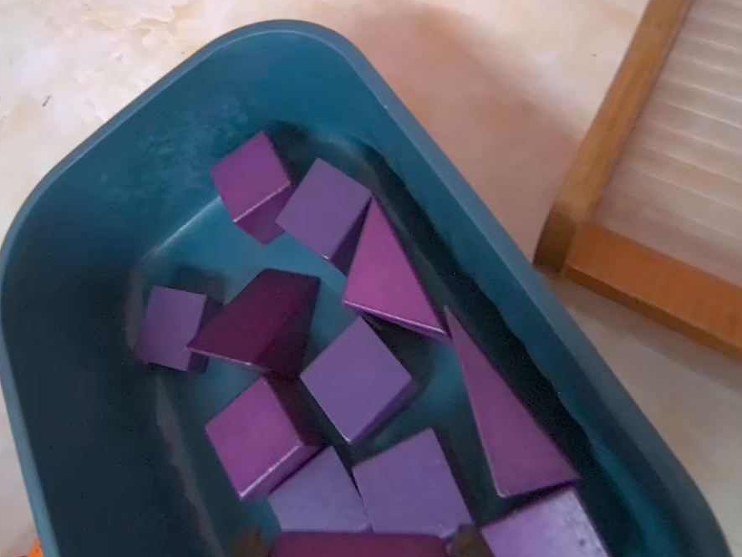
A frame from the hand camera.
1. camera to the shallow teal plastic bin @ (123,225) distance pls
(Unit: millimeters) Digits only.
248
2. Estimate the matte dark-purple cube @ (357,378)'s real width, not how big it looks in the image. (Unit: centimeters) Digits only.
3.0
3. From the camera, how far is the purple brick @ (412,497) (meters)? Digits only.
0.180
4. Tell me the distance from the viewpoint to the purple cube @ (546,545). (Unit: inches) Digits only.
6.5
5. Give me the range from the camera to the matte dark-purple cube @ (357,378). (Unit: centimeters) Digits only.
19.6
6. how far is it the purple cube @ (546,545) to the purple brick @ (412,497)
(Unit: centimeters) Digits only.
4.1
